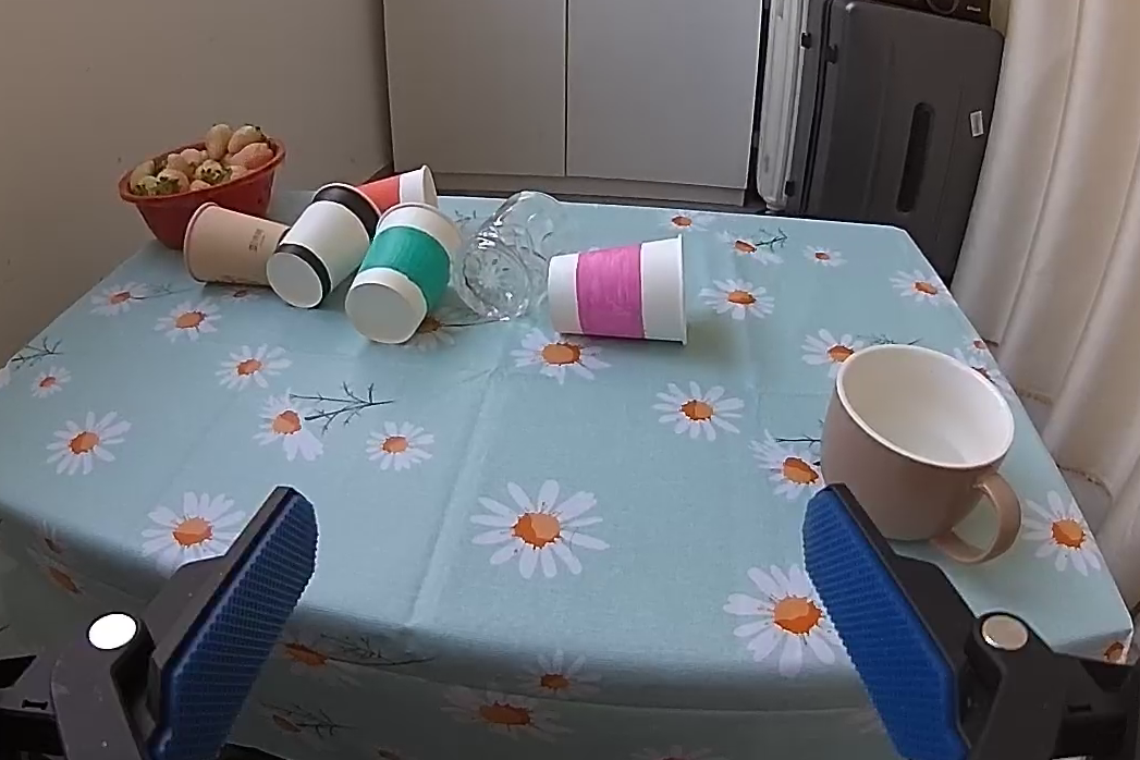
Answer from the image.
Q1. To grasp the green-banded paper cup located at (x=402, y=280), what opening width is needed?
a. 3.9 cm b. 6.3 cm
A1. b

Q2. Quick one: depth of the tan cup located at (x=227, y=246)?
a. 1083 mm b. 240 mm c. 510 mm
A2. c

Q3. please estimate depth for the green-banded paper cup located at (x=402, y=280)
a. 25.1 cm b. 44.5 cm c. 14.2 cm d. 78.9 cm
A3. b

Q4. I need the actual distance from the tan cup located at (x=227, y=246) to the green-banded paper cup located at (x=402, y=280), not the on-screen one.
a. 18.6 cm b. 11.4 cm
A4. a

